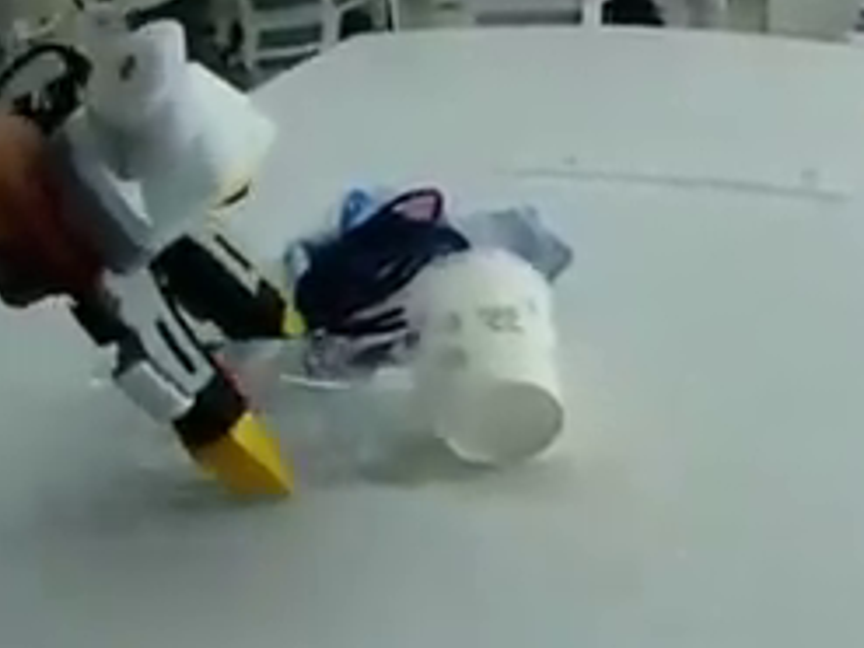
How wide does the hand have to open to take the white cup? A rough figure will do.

Approx. 6 centimetres.

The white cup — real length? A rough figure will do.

Approx. 10 centimetres.

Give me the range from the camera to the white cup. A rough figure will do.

Approx. 32 centimetres.

